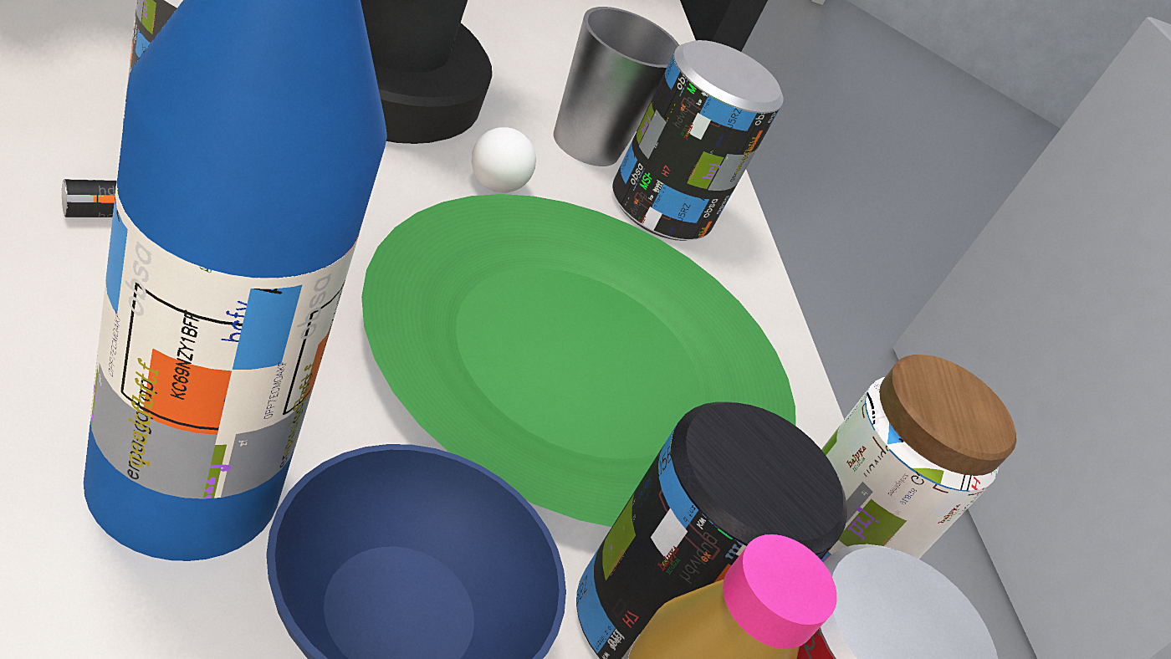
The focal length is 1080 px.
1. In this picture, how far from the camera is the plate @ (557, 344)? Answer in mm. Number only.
583
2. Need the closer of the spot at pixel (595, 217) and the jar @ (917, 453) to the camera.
jar @ (917, 453)
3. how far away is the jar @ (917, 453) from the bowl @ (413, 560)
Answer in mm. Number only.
225
